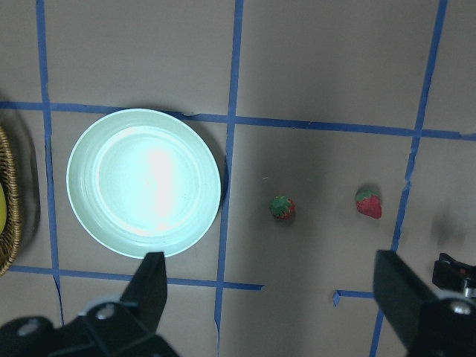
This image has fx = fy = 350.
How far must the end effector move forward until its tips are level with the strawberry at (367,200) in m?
About 0.276 m along the axis.
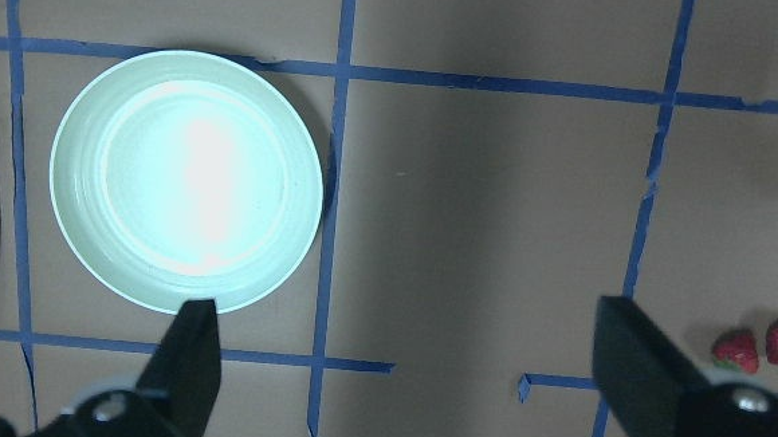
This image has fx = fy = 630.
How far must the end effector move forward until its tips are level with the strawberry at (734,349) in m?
About 0.307 m along the axis.
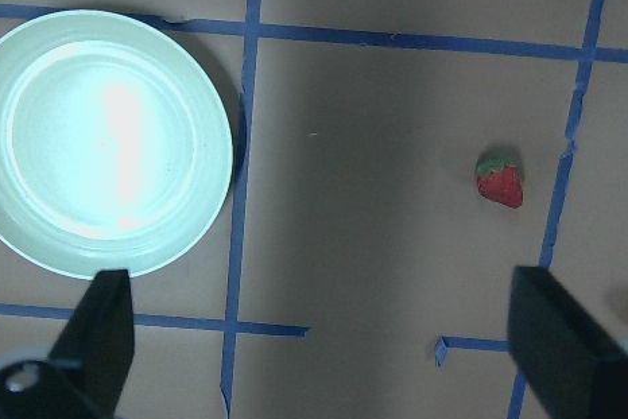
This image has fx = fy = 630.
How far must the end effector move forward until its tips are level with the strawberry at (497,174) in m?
About 0.280 m along the axis.
